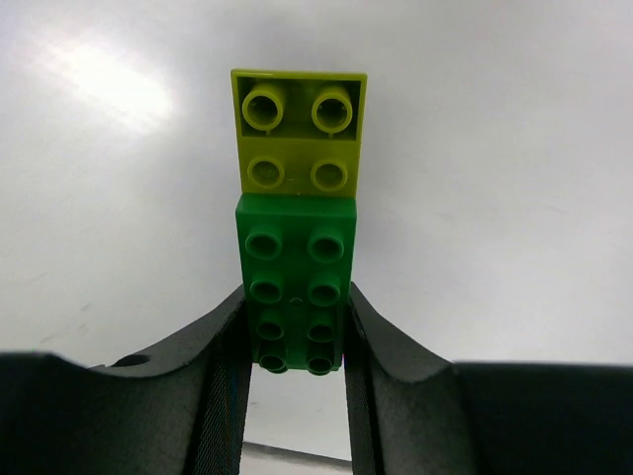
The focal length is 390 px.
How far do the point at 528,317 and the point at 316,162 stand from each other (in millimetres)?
265

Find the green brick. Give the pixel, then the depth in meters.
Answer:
(298, 248), 0.107 meters

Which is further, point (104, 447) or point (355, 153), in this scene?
point (355, 153)

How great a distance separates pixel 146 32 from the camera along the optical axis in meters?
0.157

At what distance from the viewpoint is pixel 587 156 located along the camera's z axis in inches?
8.93

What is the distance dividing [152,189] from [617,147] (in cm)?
26.4

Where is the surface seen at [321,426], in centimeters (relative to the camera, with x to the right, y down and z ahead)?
(0.6, 15.5, 32.0)

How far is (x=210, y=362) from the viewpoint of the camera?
8.1 cm

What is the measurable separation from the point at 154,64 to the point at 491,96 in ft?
0.531

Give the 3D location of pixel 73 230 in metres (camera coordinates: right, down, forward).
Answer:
(-0.123, -0.005, 0.196)

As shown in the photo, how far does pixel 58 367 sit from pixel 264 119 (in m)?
0.072

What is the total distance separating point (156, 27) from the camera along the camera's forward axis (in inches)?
6.16

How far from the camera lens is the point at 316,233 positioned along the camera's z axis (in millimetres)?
102

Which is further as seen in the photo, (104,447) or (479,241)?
(479,241)

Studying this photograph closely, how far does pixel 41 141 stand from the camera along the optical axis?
17.1cm

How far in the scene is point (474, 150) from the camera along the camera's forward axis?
211 millimetres

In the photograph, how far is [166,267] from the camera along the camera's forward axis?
0.217 meters

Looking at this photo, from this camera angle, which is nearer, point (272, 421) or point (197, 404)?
point (197, 404)
